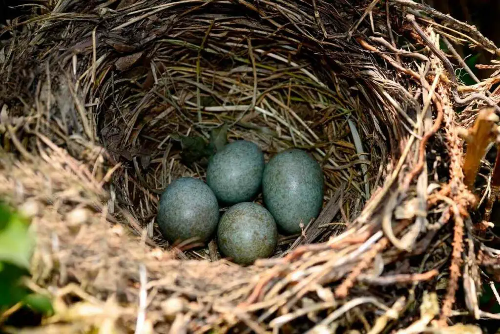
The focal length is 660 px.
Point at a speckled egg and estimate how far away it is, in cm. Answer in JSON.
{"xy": [293, 189], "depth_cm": 23.2}
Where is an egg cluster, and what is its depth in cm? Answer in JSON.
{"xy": [238, 192], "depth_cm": 24.1}
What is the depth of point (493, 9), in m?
0.26
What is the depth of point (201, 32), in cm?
24.2
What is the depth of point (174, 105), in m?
0.25
